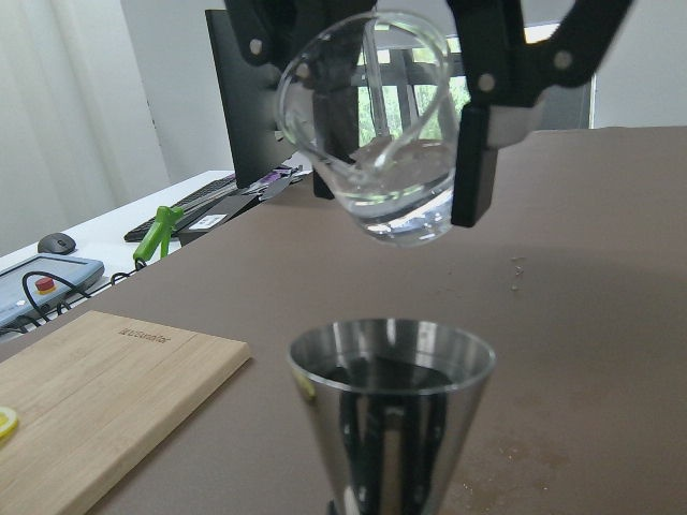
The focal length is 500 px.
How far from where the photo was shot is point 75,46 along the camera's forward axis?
222.7 centimetres

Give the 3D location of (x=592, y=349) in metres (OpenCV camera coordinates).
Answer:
(0.214, 0.077, 0.431)

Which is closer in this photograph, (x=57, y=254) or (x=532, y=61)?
(x=532, y=61)

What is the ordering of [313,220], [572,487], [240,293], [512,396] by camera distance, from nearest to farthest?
[572,487], [512,396], [240,293], [313,220]

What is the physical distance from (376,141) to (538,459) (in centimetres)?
28.3

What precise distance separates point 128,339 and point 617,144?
3.230 feet

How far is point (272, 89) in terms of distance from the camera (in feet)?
3.541

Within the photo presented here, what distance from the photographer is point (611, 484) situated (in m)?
0.309

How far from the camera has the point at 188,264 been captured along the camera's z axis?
2.397 feet

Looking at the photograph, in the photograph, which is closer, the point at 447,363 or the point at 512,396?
the point at 447,363

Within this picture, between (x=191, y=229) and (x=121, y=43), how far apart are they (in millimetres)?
1576

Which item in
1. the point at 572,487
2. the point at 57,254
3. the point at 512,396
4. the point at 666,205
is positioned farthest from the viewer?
the point at 57,254

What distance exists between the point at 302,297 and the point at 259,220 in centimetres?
32.4

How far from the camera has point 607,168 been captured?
34.73 inches

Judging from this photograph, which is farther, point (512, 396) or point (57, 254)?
point (57, 254)

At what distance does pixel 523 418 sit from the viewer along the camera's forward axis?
1.209 ft

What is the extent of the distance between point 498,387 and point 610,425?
0.083 meters

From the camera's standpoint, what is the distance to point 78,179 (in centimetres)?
246.2

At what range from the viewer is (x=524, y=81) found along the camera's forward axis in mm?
126

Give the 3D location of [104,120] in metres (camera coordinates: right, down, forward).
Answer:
(-1.129, -0.660, 2.351)

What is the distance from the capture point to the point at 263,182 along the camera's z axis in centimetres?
132.1

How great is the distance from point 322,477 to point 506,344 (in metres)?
0.209

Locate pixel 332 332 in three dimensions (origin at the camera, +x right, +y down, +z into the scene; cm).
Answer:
(-0.3, 2.0, 14.2)
